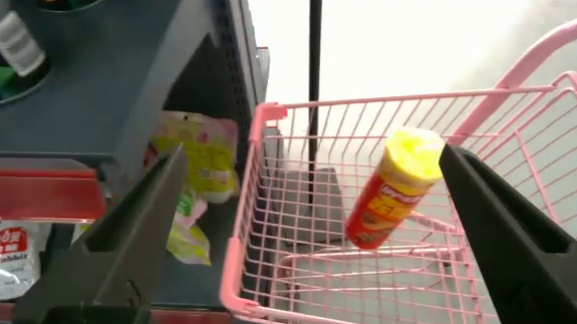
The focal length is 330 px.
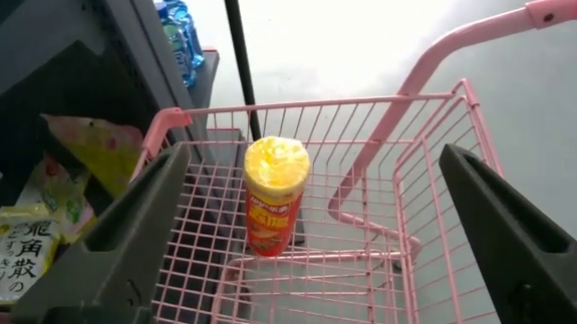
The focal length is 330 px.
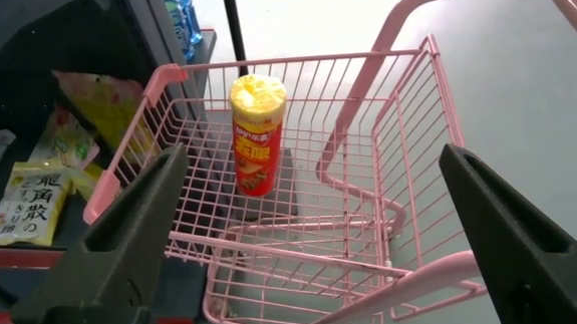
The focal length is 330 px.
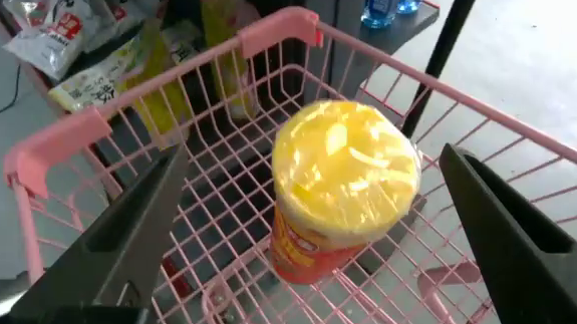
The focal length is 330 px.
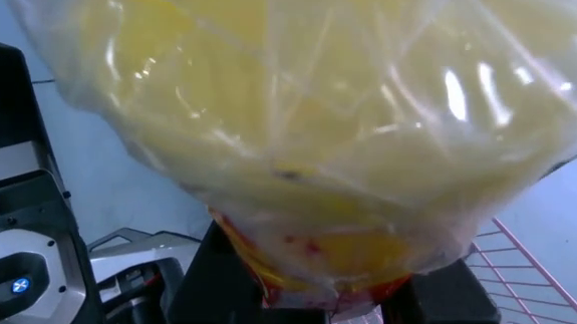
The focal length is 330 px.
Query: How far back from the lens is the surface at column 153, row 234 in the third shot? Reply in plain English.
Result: Close to 92 mm.
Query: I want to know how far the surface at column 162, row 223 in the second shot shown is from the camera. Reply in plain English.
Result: Depth: 99 mm.
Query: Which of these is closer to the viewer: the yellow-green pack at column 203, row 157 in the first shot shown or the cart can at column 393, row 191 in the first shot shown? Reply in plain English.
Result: Going with the cart can.
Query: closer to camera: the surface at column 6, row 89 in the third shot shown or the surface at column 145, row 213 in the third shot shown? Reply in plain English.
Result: It's the surface at column 145, row 213 in the third shot shown.
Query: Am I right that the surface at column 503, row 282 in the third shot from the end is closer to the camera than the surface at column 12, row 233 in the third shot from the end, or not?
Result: Yes.
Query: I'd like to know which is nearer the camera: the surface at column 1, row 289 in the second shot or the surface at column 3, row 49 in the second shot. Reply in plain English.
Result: It looks like the surface at column 3, row 49 in the second shot is nearer.
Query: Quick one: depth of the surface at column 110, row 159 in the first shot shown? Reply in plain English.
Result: I'd say 169 mm.
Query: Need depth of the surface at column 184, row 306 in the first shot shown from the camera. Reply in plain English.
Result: Its depth is about 453 mm.
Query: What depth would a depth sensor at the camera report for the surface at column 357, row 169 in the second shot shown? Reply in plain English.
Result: 538 mm, roughly.
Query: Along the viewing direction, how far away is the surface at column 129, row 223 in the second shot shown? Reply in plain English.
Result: Estimated at 86 mm.
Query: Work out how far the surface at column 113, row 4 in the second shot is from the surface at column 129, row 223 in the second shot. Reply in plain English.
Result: approx 366 mm
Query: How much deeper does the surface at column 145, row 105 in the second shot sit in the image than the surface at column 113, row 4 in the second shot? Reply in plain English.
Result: Depth difference is 106 mm.
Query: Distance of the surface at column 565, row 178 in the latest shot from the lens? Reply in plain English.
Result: Roughly 1164 mm.
